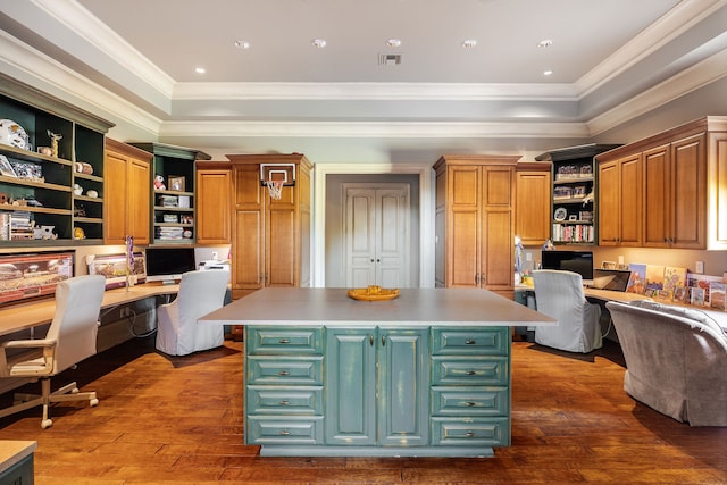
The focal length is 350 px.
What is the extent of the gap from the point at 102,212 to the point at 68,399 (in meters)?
1.86

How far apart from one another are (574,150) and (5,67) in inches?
239

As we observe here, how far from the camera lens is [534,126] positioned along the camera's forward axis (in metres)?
5.07

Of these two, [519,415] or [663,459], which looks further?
[519,415]

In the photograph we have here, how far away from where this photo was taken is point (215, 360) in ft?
13.1

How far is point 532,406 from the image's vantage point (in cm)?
295

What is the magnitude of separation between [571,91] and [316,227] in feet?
12.9

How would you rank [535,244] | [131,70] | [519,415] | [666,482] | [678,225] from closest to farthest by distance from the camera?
[666,482], [519,415], [678,225], [131,70], [535,244]

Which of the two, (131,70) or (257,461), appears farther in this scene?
(131,70)

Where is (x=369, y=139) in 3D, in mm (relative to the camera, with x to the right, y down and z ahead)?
(92, -1520, 5172)

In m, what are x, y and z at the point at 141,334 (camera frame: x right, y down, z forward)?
(-3.11, 1.29, 4.92)

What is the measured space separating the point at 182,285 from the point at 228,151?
2.29 meters

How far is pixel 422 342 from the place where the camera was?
2172mm

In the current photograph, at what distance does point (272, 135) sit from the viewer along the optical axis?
5.16 m

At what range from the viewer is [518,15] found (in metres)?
3.21

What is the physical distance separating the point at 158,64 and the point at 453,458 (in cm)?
494

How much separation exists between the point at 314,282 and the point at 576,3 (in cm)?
431

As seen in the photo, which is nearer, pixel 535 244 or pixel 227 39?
pixel 227 39

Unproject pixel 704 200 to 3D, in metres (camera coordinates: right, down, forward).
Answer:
(2.97, -0.37, 3.06)

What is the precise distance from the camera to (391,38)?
3.58 meters

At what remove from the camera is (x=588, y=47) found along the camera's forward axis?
3719mm

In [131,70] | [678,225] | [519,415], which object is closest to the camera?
[519,415]

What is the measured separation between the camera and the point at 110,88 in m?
3.96
